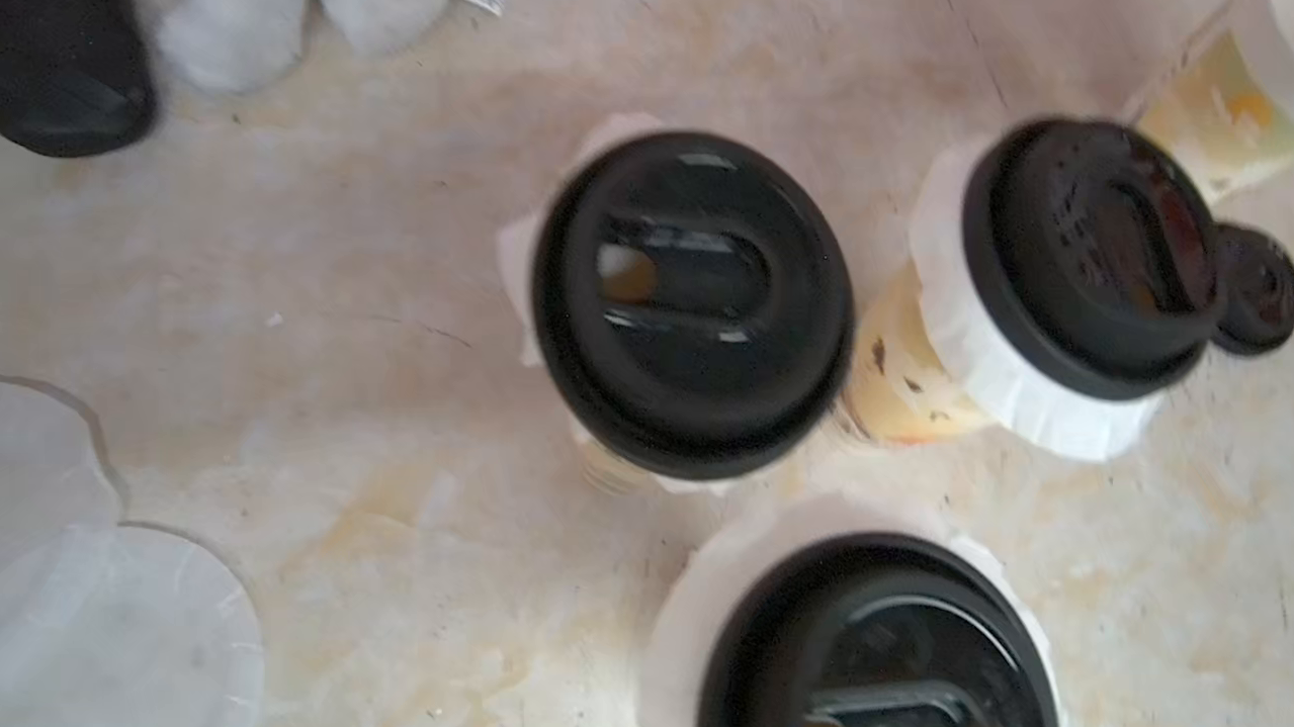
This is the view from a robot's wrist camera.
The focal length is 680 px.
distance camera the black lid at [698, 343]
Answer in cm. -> It's about 16.4 cm away.
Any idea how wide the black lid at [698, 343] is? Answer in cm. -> Close to 7.9 cm.
